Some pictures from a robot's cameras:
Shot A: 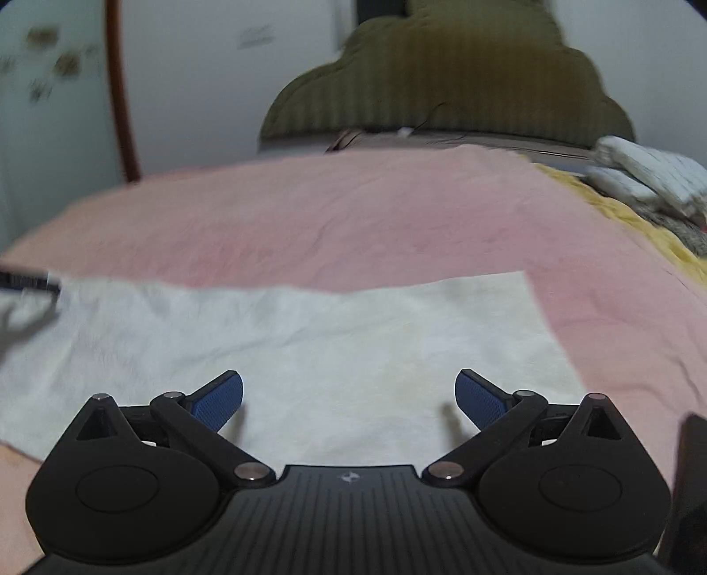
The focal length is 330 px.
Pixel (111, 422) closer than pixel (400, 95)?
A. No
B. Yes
B
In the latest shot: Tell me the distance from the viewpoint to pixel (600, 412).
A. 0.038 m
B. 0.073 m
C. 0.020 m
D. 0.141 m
B
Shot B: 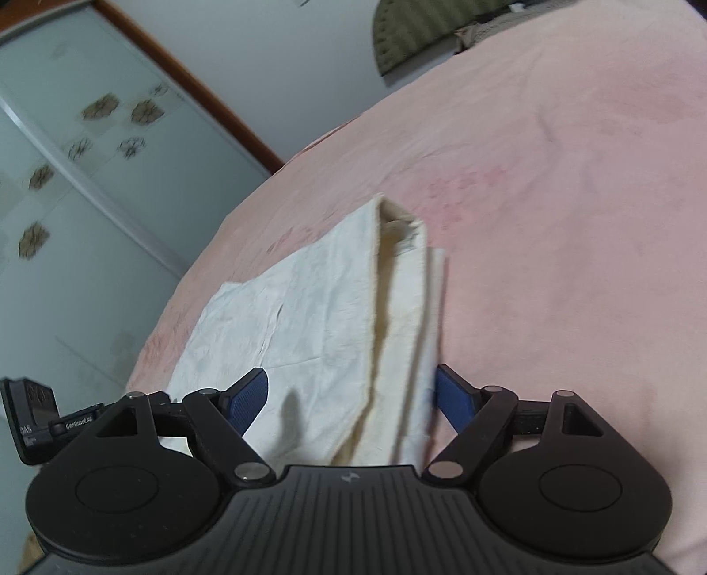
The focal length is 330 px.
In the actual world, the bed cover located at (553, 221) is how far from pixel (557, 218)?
0.004 m
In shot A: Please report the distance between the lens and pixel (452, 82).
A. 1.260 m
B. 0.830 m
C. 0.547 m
A
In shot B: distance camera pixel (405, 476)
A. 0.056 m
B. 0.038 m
A
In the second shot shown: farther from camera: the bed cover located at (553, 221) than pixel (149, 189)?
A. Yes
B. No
B
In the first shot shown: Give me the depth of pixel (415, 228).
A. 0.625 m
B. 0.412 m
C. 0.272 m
B
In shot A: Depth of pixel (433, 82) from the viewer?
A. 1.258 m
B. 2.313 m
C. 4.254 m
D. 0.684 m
A
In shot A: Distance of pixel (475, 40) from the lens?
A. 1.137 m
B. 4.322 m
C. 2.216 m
A
